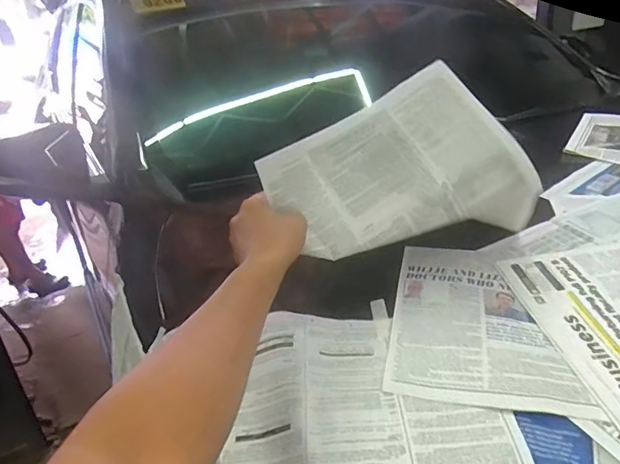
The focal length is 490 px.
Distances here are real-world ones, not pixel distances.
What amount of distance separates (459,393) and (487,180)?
26.1cm

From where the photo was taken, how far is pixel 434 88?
2.125 feet

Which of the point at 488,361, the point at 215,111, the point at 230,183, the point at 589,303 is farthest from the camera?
the point at 215,111

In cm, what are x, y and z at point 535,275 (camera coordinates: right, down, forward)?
(30.1, 5.7, 65.2)

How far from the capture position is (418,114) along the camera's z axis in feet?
2.12

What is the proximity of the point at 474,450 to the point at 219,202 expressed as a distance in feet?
2.26

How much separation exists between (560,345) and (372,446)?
24.8cm

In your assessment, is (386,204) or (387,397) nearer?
(387,397)

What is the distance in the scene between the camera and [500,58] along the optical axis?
2021 millimetres

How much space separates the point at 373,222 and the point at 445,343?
0.17m

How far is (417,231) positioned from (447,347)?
145 millimetres

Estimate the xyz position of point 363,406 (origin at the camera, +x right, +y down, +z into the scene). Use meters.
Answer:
(0.056, 0.182, 0.511)

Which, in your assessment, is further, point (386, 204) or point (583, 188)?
point (583, 188)

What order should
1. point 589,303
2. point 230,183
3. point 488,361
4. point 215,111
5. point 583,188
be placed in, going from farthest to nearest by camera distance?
point 215,111, point 230,183, point 583,188, point 589,303, point 488,361

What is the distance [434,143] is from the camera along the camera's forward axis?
2.066 feet

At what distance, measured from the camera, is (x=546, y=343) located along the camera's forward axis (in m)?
0.56

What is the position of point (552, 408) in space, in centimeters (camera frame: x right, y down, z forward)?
(24.1, 17.5, 48.5)

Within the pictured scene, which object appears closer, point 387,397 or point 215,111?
point 387,397

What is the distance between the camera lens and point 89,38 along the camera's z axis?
6.650ft

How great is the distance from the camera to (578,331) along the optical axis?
1.863 feet

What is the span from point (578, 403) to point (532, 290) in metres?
0.17

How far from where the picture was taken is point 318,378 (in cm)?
53.9

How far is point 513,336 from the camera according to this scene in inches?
22.21
